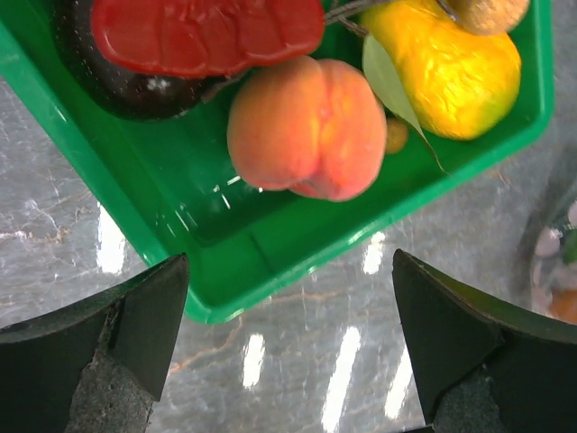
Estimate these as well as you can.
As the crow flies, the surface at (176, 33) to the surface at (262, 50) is 0.03 metres.
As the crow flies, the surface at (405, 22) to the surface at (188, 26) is 0.11 metres.
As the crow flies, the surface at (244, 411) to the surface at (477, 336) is 0.28 metres.
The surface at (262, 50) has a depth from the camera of 0.13 metres.
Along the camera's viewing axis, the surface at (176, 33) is 0.12 metres out.
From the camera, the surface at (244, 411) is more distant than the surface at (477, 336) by 0.22 metres.
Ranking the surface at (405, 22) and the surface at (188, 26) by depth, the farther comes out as the surface at (405, 22).
